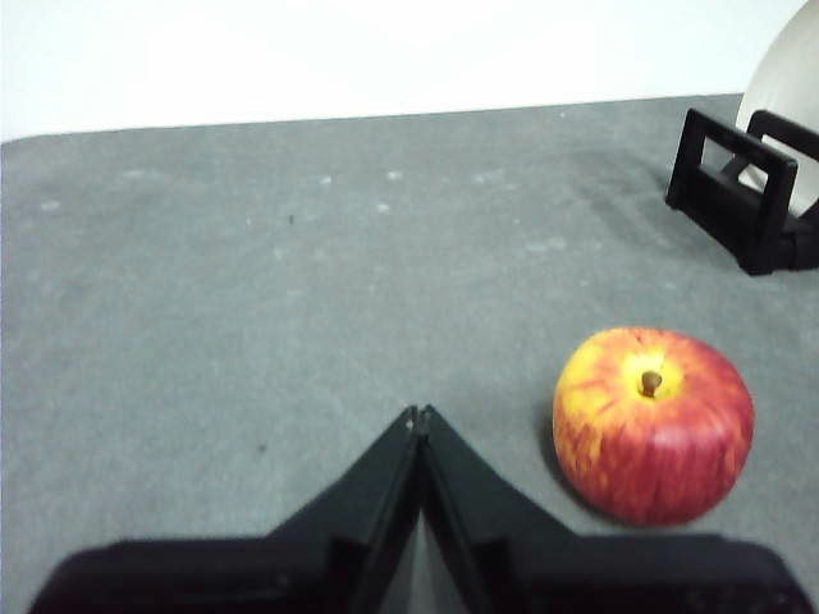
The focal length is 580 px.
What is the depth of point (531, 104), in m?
0.74
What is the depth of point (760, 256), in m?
0.39
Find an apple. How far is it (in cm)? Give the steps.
Position in the image: (653, 409)
Opposite edges: (641, 523), (662, 331)
Size in the image = sqrt((662 - 641)^2 + (523 - 331)^2) = 193 px
Real size ≈ 7.4 cm
Distance from the camera = focal length * real size / size in the image = 580 * 7.4 / 193 = 22.2 cm
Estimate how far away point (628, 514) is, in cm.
22.3
